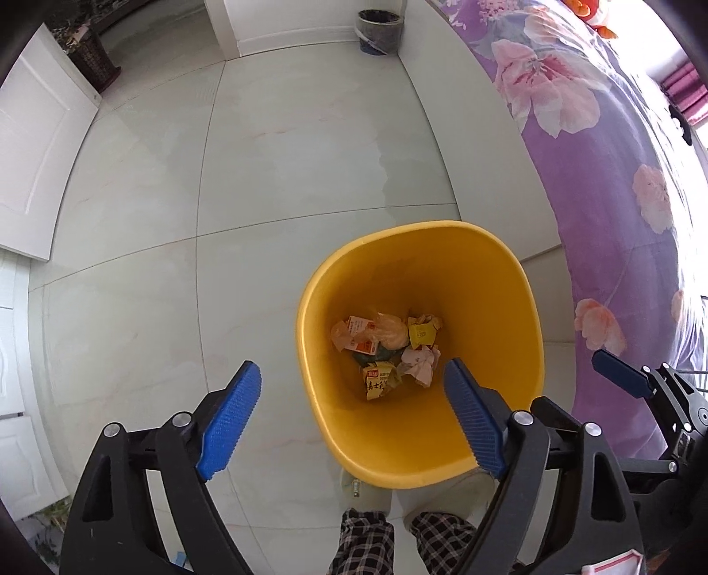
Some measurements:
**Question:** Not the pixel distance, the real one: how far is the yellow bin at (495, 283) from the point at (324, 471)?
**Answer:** Just about 0.546 meters.

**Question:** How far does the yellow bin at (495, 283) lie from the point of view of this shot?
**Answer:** That's 0.250 meters.

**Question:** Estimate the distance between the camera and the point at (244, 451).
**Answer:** It's 0.519 meters away.

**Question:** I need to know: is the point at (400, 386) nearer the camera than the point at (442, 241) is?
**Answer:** no

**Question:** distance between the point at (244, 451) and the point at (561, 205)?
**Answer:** Close to 0.742 meters.

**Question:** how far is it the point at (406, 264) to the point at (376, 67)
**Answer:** Estimated: 0.831 meters.

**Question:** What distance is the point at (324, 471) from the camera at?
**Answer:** It's roughly 0.523 meters from the lens.

